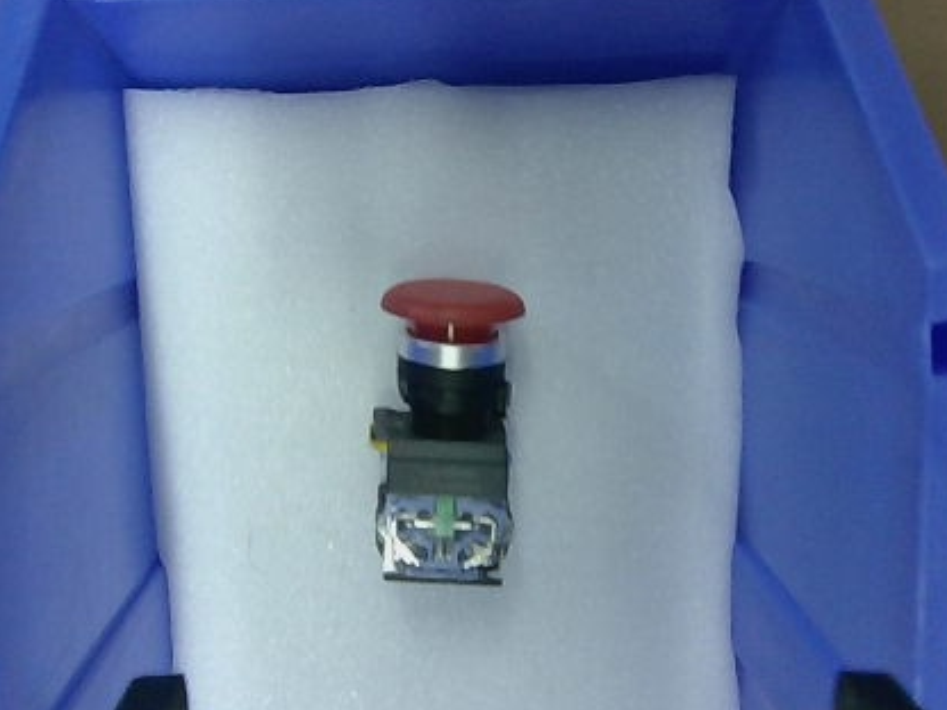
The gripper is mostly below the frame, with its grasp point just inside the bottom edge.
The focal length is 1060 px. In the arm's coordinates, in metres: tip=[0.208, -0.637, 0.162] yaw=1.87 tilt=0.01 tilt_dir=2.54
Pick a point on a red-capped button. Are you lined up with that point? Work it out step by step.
Red-capped button: at (449, 426)
Where the gripper would land: (485, 487)
Gap right in the image ≈ -0.009 m
Gap up in the image ≈ 0.016 m
Image right, in the arm's axes = (cos(yaw), sin(yaw)) = (cos(1.87), sin(1.87)) = (-0.295, 0.956)
Image up, in the arm's axes = (-sin(yaw), cos(yaw)) = (-0.956, -0.295)
Move = gap right × image right + gap up × image up = -0.009 × (-0.295, 0.956) + 0.016 × (-0.956, -0.295) = (-0.013, -0.013) m
Goal = tip + move = (0.208, -0.637) + (-0.013, -0.013) = (0.195, -0.650) m
Length of the move = √((-0.013)² + (-0.013)²) = 0.018 m
Lined up (within 0.02 m)? 0.018 < 0.02, so yes
